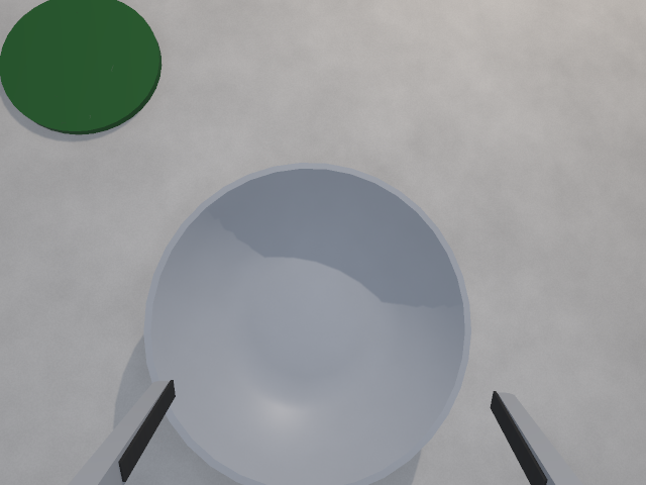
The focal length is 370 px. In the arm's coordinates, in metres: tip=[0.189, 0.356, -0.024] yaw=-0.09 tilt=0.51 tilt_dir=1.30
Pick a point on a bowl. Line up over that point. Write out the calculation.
Bowl: at (308, 327)
Going straight down, the gripper lands at: (318, 364)
Offset right in the picture ≈ -0.007 m
Offset up in the picture ≈ 0.017 m
Picture right, in the arm's axes = (cos(yaw), sin(yaw)) = (cos(-0.09), sin(-0.09)) = (0.996, -0.090)
Picture up, in the arm's axes = (-sin(yaw), cos(yaw)) = (0.090, 0.996)
Move = offset right × picture right + offset up × picture up = -0.007 × (0.996, -0.090) + 0.017 × (0.090, 0.996) = (-0.005, 0.018) m
Target = tip + move = (0.189, 0.356) + (-0.005, 0.018) = (0.184, 0.374) m
Distance to move = √((-0.005)² + 0.018²) = 0.019 m
Lined up before the move (within 0.02 m)? 0.019 < 0.02, so yes
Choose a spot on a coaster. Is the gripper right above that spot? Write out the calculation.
Coaster: at (80, 65)
Going straight down, the gripper lands at: (318, 364)
Offset right in the picture ≈ -0.140 m
Offset up in the picture ≈ 0.161 m
Picture right, in the arm's axes = (cos(yaw), sin(yaw)) = (cos(-0.09), sin(-0.09)) = (0.996, -0.090)
Picture up, in the arm's axes = (-sin(yaw), cos(yaw)) = (0.090, 0.996)
Move = offset right × picture right + offset up × picture up = -0.140 × (0.996, -0.090) + 0.161 × (0.090, 0.996) = (-0.125, 0.173) m
Target = tip + move = (0.189, 0.356) + (-0.125, 0.173) = (0.064, 0.529) m
Distance to move = √((-0.125)² + 0.173²) = 0.213 m
Lined up (within 0.02 m)? 0.213 ≥ 0.02, so no
